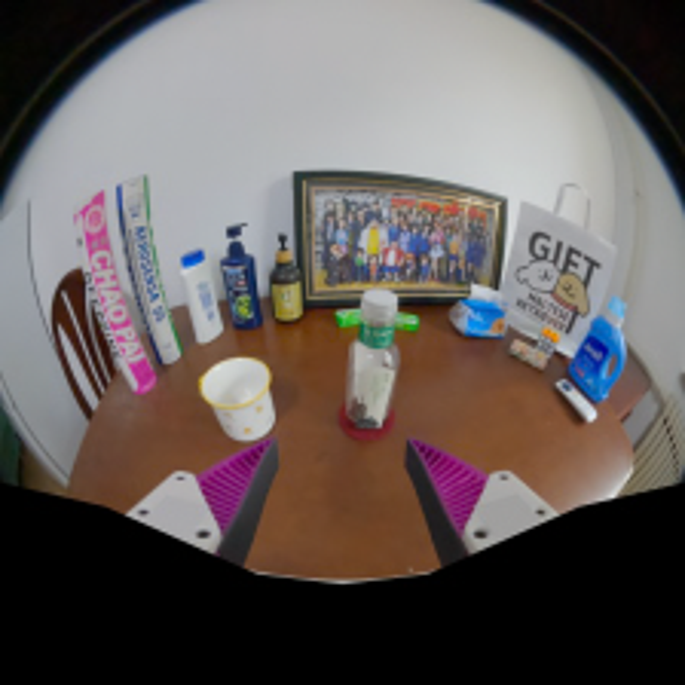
Depth estimate for the brown table at (307, 490), please.
(A) 299 mm
(B) 458 mm
Answer:
A
how far the white paper cup at (236, 396) from the point at (371, 386)
(A) 215 mm
(B) 342 mm
(C) 84 mm
(D) 135 mm
Answer:
A
Between the point at (227, 215) and the white paper cup at (236, 396), which is nearer the lens?
(A) the point at (227, 215)
(B) the white paper cup at (236, 396)
Answer:
B
From the camera, how far is the blue packet at (481, 319)?
(A) 1116 mm
(B) 2148 mm
(C) 580 mm
(D) 301 mm
Answer:
C
I'd like to know which is nearer the camera: the white gift bag at (561, 276) or the point at (493, 243).
(A) the white gift bag at (561, 276)
(B) the point at (493, 243)
Answer:
A
ok so the point at (555, 344) and the point at (365, 331), which one is further away from the camera in this shot
(A) the point at (555, 344)
(B) the point at (365, 331)
Answer:
A
please estimate depth for the point at (142, 221)
(A) 621 mm
(B) 318 mm
Answer:
B
Depth to the point at (371, 386), please.
(A) 431 mm
(B) 307 mm
(C) 218 mm
(D) 606 mm
Answer:
B
